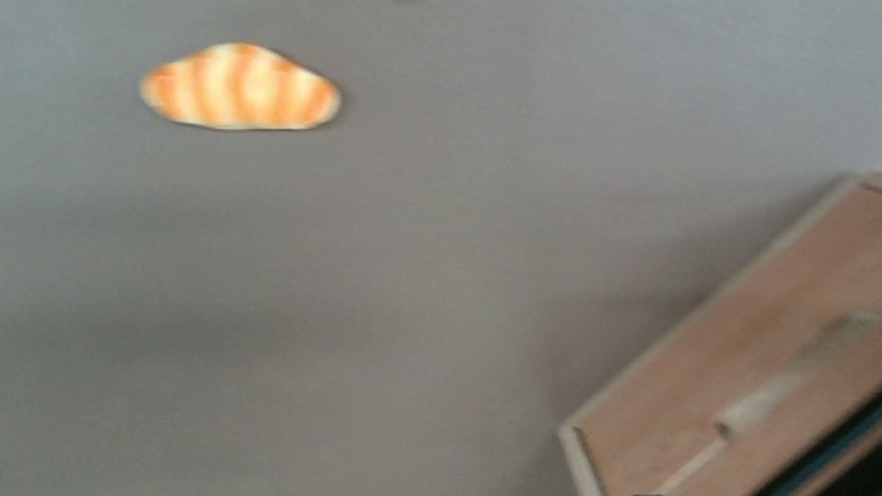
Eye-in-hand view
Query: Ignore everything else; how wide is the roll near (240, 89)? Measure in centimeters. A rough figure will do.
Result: 6 cm wide.
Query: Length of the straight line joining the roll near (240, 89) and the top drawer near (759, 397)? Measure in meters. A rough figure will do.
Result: About 0.42 m, straight-line.
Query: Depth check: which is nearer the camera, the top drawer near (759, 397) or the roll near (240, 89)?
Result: That's the top drawer.
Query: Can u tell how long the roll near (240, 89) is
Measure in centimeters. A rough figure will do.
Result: I'd say 15 cm.
